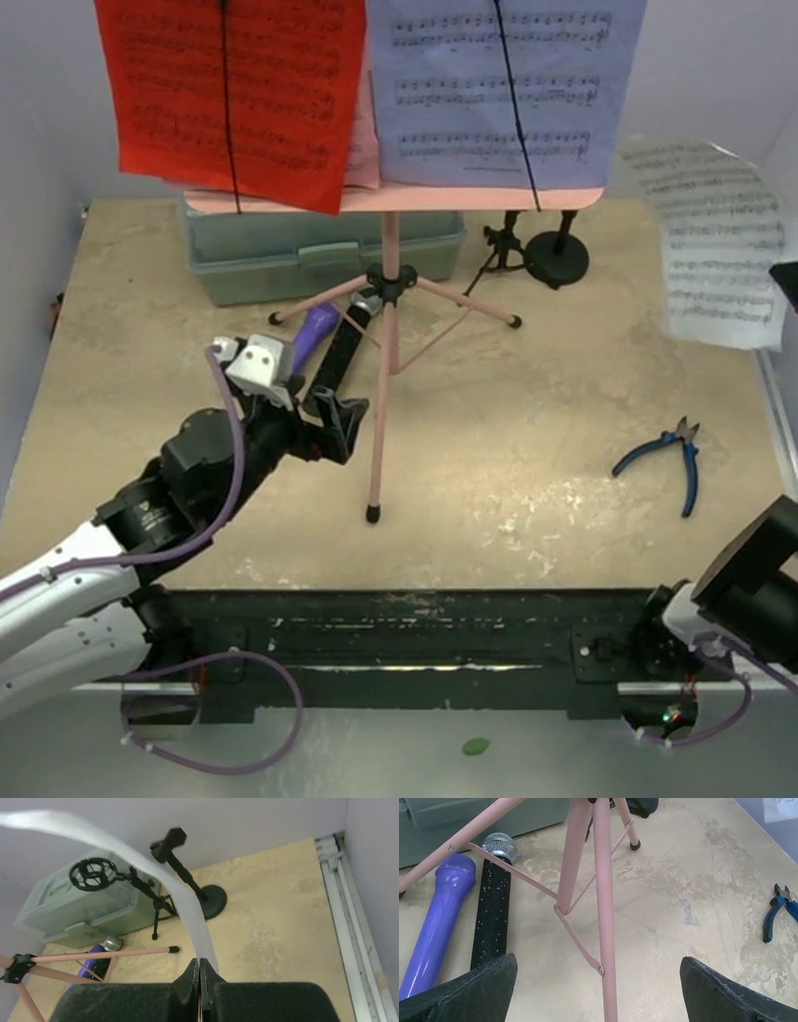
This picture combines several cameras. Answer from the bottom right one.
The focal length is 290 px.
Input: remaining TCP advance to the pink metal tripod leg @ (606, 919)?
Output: 3.2in.
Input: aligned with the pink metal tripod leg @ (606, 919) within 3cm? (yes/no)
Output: No.
